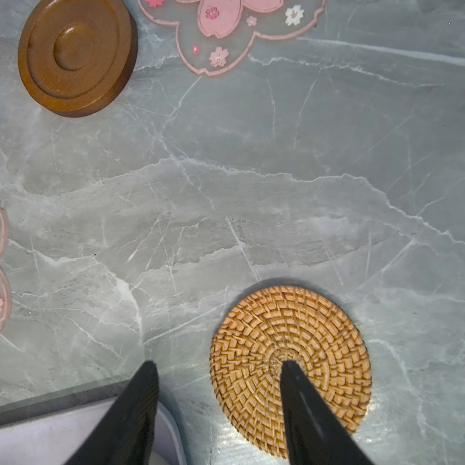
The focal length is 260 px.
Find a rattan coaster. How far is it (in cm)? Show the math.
Pixel: (291, 330)
Edges: (215, 394), (363, 341)
Size in pixels = sqrt((363 - 215)**2 + (394 - 341)**2) = 157 px
Physical size ~ 10.9 cm
Distance from the camera = focal length * physical size / size in pixels = 260 * 10.9 / 157 = 18.1 cm
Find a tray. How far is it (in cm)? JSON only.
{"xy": [16, 439], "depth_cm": 21.7}
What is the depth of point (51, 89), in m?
0.23
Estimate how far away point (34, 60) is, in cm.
23.2
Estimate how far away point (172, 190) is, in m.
0.21
